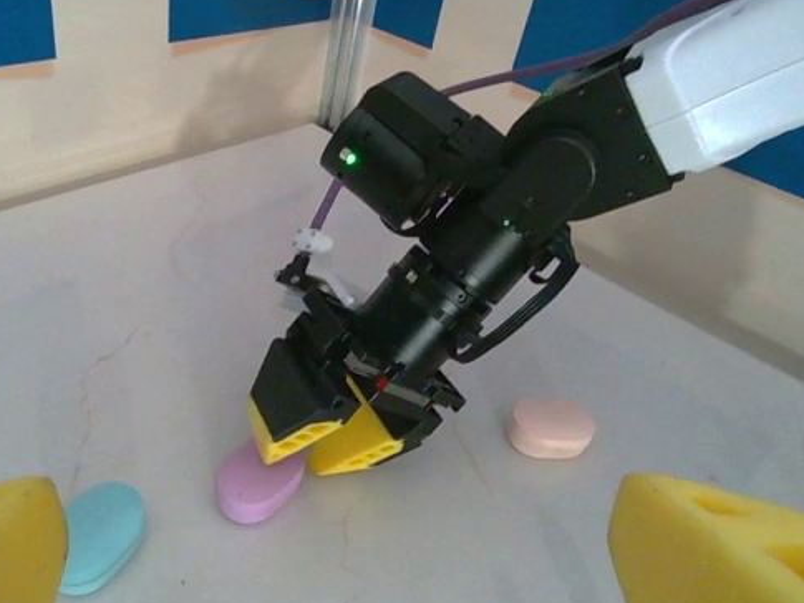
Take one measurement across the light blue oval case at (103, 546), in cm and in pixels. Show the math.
True size ≈ 5.3 cm
Opposite edges: (100, 586), (109, 482)
Size in pixels = sqrt((109 - 100)^2 + (586 - 482)^2) = 104 px
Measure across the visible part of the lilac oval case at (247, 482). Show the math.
True size ≈ 4.5 cm
Opposite edges: (218, 475), (292, 494)
Size in pixels = sqrt((292 - 218)^2 + (494 - 475)^2) = 76 px
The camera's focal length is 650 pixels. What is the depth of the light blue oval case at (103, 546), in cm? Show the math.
Distance from the camera = focal length * true size / size in pixels = 650 * 5.3 / 104 = 33.1 cm
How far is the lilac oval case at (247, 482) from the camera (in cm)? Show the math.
Distance from the camera = focal length * true size / size in pixels = 650 * 4.5 / 76 = 38.5 cm
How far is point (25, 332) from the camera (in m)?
0.485
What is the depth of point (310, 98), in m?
0.900
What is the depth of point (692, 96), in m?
0.256
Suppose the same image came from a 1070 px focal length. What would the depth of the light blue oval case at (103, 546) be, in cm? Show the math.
Distance from the camera = focal length * true size / size in pixels = 1070 * 5.3 / 104 = 54.5 cm
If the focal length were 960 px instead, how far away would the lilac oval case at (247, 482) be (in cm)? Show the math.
Distance from the camera = focal length * true size / size in pixels = 960 * 4.5 / 76 = 56.8 cm
